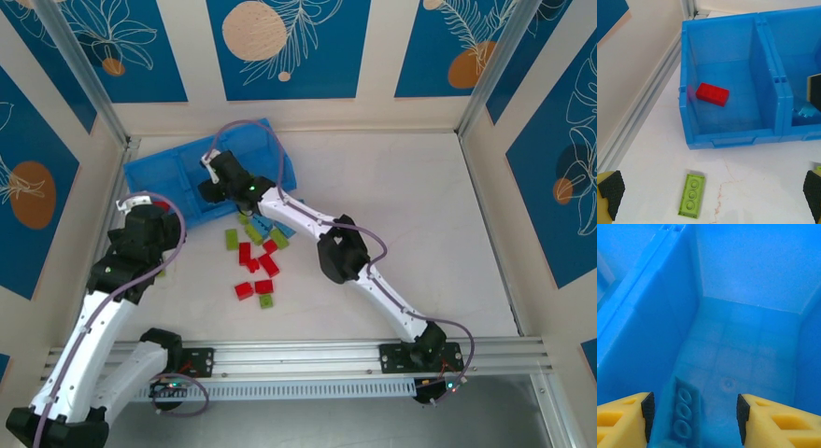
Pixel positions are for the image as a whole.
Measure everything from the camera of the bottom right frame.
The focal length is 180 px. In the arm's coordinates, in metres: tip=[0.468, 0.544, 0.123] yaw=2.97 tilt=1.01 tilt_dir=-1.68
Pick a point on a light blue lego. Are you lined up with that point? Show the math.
Light blue lego: at (683, 412)
Spot straight below the gripper: (705, 422)
Offset right in the image ≈ -0.019 m
Offset up in the image ≈ 0.007 m
Image right, in the arm's axes = (cos(yaw), sin(yaw)) = (cos(2.97), sin(2.97)) = (-0.985, 0.171)
Image up, in the arm's axes = (-sin(yaw), cos(yaw)) = (-0.171, -0.985)
Move = offset right × image right + offset up × image up = -0.019 × (-0.985, 0.171) + 0.007 × (-0.171, -0.985) = (0.018, -0.010) m
Target = tip + move = (0.468, 0.544) + (0.018, -0.010) = (0.486, 0.534) m
Distance to move = √(0.018² + (-0.010)²) = 0.021 m
Lined up (within 0.02 m)? 0.021 ≥ 0.02, so no
